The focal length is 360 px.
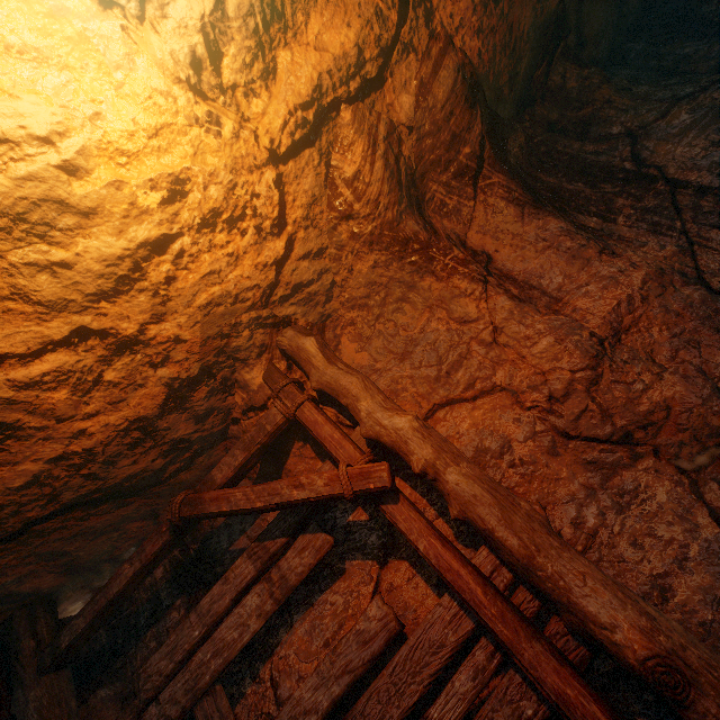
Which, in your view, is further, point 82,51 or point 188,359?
point 188,359

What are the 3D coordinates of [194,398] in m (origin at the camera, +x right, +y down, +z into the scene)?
(-1.54, 0.36, 3.34)

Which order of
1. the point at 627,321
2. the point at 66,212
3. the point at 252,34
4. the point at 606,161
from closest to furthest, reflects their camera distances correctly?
the point at 66,212
the point at 252,34
the point at 627,321
the point at 606,161

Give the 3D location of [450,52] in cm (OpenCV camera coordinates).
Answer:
(78, -264, 309)

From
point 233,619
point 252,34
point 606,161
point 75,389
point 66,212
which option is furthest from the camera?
point 606,161

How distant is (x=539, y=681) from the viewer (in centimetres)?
182

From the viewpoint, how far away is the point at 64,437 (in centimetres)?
265

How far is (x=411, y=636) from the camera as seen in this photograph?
2.28 metres

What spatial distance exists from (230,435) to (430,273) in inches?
105

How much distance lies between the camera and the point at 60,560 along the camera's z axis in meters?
3.25

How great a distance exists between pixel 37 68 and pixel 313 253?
6.74ft

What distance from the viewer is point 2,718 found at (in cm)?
283

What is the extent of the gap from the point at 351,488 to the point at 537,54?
501cm

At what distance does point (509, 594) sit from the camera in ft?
8.54

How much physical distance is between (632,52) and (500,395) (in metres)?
5.33

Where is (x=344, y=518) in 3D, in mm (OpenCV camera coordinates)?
(-134, 1394, 3174)

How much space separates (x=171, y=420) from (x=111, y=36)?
105 inches

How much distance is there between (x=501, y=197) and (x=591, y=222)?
1.02 metres

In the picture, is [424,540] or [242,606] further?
[242,606]

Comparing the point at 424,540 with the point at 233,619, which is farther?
the point at 233,619

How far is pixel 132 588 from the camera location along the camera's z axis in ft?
10.0

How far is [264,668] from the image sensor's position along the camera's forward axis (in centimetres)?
277

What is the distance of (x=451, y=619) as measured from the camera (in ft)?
7.37
